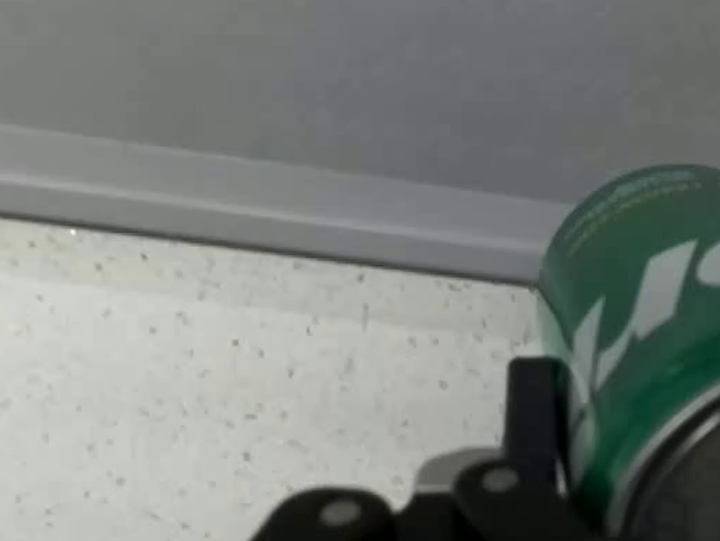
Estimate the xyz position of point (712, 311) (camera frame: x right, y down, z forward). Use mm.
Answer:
(47, 5, 131)

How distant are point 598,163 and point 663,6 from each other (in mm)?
48

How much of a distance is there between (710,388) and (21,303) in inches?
10.09

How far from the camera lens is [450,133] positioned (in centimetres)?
29.8

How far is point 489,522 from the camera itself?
4.35 inches

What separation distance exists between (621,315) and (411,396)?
182 mm

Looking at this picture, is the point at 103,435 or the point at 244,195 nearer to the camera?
the point at 244,195

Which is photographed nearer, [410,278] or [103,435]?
[410,278]

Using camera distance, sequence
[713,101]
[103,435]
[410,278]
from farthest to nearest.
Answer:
[103,435] > [410,278] > [713,101]

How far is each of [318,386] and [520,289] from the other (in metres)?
0.071

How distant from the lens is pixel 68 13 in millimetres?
303

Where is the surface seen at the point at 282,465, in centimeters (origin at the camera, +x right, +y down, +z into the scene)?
(-2.4, 6.3, 33.8)

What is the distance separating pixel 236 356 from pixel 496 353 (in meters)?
0.081

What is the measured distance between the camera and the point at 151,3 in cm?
29.9

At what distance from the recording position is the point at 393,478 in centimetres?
33.4

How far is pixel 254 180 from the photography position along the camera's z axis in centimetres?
30.3

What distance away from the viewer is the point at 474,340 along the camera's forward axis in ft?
1.044

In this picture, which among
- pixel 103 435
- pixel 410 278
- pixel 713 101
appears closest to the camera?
pixel 713 101

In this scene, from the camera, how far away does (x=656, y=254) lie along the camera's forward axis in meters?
0.157

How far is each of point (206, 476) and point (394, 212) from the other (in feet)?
0.366

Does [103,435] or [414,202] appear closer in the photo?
[414,202]

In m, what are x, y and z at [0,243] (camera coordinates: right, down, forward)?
(-0.104, -0.008, 0.327)

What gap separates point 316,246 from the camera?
11.71 inches
